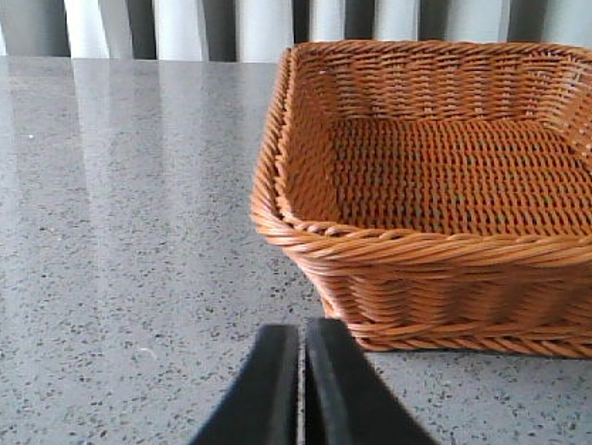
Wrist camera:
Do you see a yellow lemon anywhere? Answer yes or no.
No
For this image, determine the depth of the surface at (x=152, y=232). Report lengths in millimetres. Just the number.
406
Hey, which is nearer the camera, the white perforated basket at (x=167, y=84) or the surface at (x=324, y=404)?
Not in the image
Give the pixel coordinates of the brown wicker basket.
(x=328, y=236)
